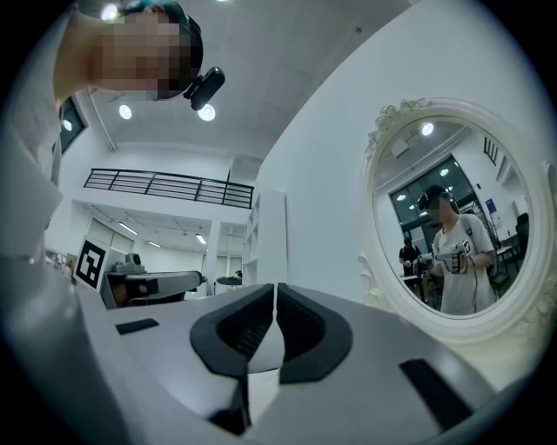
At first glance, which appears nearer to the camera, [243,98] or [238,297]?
[238,297]

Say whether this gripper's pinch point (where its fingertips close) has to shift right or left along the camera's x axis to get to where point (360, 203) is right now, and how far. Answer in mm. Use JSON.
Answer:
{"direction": "right", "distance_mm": 308}

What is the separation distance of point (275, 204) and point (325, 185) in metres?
0.583

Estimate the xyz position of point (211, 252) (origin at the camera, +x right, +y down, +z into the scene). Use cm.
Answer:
(-154.6, 75.1, 270.7)

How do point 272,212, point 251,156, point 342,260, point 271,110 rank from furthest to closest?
point 251,156 > point 271,110 > point 272,212 > point 342,260

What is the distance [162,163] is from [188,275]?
4.928 m

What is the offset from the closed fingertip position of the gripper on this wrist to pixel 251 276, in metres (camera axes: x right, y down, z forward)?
(-0.316, 0.594, 1.275)

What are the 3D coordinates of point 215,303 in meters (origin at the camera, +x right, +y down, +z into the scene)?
(-0.037, 0.049, 0.063)

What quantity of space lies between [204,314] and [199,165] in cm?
466.6

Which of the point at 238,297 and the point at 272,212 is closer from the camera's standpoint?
the point at 238,297

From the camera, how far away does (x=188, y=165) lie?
11.254 ft

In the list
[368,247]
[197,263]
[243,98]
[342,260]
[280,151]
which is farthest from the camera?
[197,263]

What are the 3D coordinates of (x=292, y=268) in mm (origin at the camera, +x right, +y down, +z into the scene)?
(96, 366, 940)

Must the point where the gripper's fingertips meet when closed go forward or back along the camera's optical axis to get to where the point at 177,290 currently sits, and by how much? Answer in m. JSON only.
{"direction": "forward", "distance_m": 0.025}

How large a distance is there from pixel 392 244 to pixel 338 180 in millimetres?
389

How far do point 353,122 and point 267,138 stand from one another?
415.5 centimetres

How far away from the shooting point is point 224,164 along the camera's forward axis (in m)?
3.952

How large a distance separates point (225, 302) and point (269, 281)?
3.113ft

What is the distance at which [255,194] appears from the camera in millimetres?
3210

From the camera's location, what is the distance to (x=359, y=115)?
47.3cm

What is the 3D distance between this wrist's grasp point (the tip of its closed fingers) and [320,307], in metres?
0.051

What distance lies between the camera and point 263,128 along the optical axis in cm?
366.9

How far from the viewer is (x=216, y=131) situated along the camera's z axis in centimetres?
344.5

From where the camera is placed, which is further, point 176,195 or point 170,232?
point 170,232

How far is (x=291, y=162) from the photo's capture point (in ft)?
4.086

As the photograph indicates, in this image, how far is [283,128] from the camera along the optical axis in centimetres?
375.9

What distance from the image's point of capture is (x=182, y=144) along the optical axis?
336.9 centimetres
